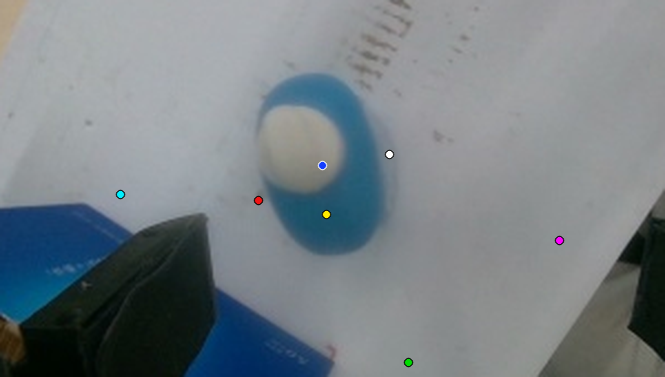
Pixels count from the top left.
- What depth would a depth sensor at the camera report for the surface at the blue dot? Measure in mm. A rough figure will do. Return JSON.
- {"value_mm": 184}
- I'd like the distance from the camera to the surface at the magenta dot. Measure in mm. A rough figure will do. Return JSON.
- {"value_mm": 344}
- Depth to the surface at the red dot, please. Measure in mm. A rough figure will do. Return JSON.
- {"value_mm": 384}
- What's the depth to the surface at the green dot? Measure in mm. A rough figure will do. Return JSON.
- {"value_mm": 369}
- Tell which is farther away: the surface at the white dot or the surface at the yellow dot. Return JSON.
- {"value": "surface at the white dot"}
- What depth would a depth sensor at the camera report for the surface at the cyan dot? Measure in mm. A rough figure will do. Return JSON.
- {"value_mm": 406}
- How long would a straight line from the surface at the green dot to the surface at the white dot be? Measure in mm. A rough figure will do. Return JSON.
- {"value_mm": 163}
